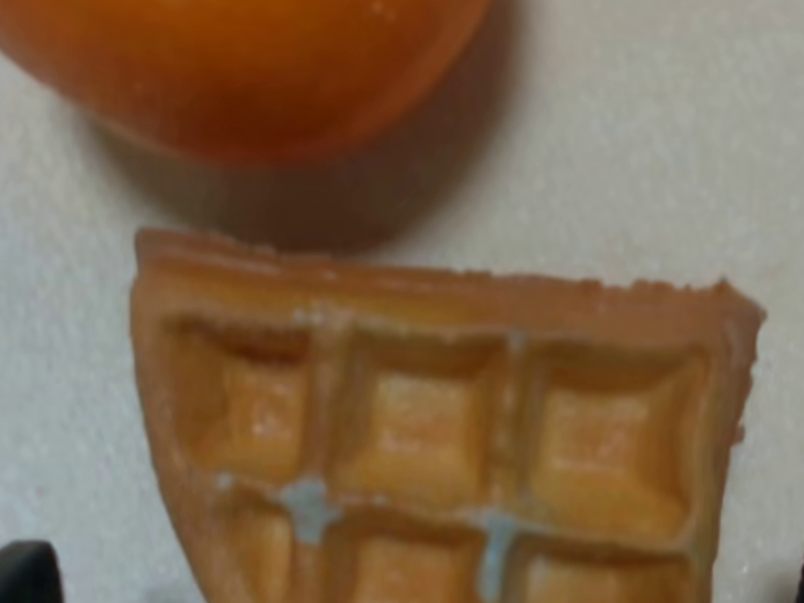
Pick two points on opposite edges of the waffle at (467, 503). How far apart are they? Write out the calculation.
True size: about 6.7 cm
Opposite edges: (157, 475), (717, 526)
Size in pixels = sqrt((717 - 157)^2 + (526 - 475)^2) = 562 px
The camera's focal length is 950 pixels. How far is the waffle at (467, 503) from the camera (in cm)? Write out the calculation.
Depth = focal length * true size / size in pixels = 950 * 6.7 / 562 = 11.3 cm
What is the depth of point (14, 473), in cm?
15.4
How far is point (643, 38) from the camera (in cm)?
14.2
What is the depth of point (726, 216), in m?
0.142
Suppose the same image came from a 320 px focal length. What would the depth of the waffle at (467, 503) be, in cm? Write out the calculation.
Depth = focal length * true size / size in pixels = 320 * 6.7 / 562 = 3.8 cm
